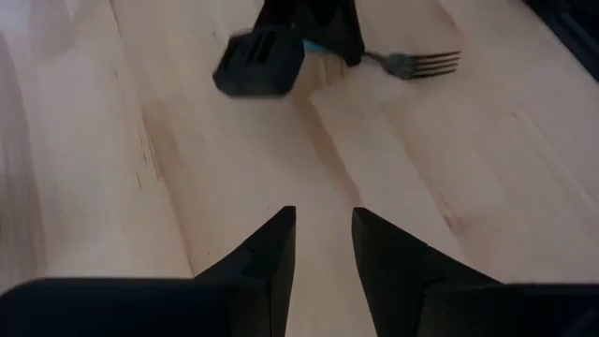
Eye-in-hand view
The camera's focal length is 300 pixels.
Is the fingertip distance to the fork at [406, 65] shorter than 30 cm? (Y/N) Y
